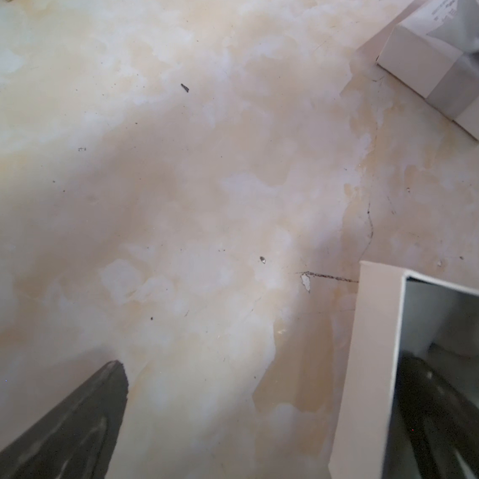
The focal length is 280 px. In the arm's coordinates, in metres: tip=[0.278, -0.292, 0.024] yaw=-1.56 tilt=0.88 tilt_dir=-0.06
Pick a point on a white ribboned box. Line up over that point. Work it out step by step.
White ribboned box: at (417, 57)
Going straight down, the gripper lands at: (255, 372)
Error right in the image ~ 0.089 m
Error up in the image ~ 0.149 m
Image right, in the arm's axes = (cos(yaw), sin(yaw)) = (cos(-1.56), sin(-1.56)) = (0.011, -1.000)
Image up, in the arm's axes = (-sin(yaw), cos(yaw)) = (1.000, 0.011)
Move = error right * image right + error up * image up = 0.089 * (0.011, -1.000) + 0.149 * (1.000, 0.011) = (0.150, -0.087) m
New position = tip + move = (0.278, -0.292) + (0.150, -0.087) = (0.428, -0.379) m
Distance to move = sqrt(0.150**2 + (-0.087)**2) = 0.173 m
Lined up already (within 0.02 m)? 0.173 >= 0.02, so no
